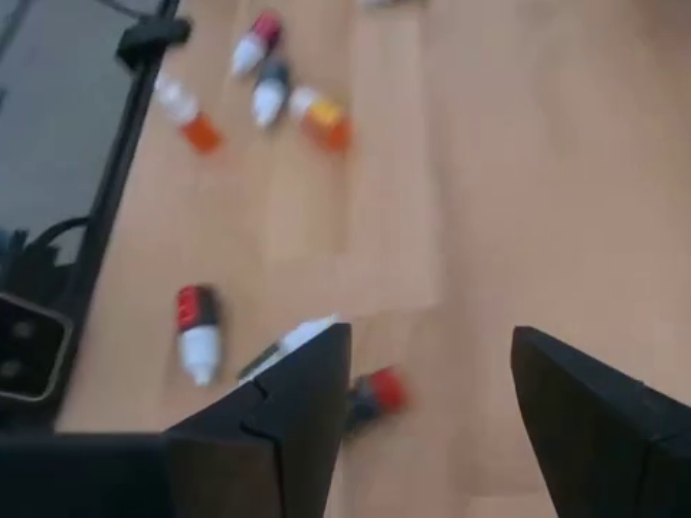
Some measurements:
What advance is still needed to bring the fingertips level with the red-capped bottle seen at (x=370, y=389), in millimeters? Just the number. 64
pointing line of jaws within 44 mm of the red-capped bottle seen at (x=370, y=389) No
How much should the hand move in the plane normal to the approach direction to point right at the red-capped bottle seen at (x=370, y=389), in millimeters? 21 to the left and 60 down
